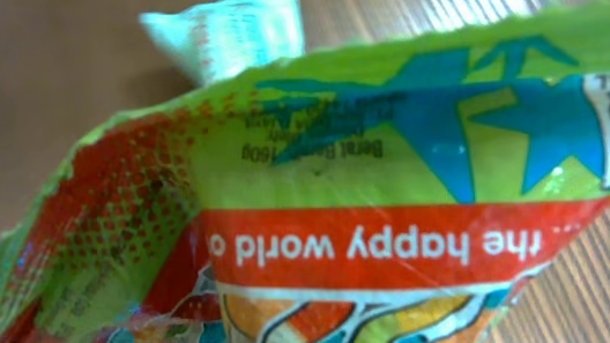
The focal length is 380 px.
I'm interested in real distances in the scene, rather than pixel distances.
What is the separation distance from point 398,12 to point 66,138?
8.37 inches

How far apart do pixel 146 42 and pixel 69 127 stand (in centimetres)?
6.5

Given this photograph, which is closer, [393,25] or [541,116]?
[541,116]

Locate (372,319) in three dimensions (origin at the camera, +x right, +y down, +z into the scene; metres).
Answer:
(0.010, 0.022, 0.055)

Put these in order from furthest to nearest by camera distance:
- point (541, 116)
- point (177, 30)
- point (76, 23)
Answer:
point (76, 23) > point (177, 30) > point (541, 116)

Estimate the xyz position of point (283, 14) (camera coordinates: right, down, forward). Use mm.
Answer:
(-12, -87, 207)

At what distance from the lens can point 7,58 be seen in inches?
8.52

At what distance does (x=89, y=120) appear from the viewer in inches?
8.28

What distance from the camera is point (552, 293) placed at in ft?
0.67

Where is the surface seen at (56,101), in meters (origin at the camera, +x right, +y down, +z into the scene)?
(-0.139, -0.039, 0.212)

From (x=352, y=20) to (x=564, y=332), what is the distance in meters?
0.22

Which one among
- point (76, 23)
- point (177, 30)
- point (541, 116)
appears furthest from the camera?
point (76, 23)

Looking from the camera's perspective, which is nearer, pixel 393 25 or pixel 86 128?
pixel 86 128

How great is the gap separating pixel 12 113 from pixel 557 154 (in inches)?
9.96

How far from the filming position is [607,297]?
0.20 m

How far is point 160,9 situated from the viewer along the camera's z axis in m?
0.23

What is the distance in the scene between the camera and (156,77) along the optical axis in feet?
0.72

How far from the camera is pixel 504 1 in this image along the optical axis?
0.25 metres

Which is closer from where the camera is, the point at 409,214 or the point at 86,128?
the point at 409,214

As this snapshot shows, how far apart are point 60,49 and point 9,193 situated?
0.284 ft

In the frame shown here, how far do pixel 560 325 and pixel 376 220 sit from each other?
210mm

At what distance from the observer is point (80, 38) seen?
223 mm

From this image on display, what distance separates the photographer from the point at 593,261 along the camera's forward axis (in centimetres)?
21.0
